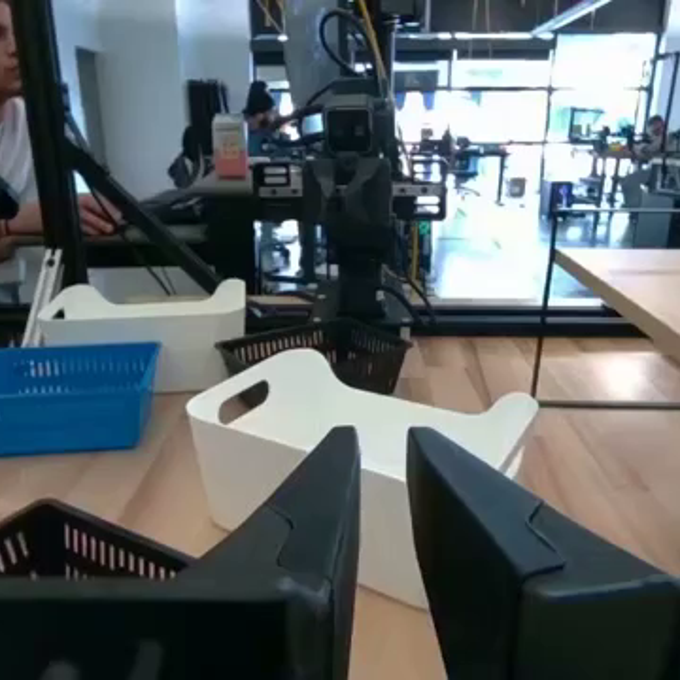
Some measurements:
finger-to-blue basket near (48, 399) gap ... 42.0 centimeters
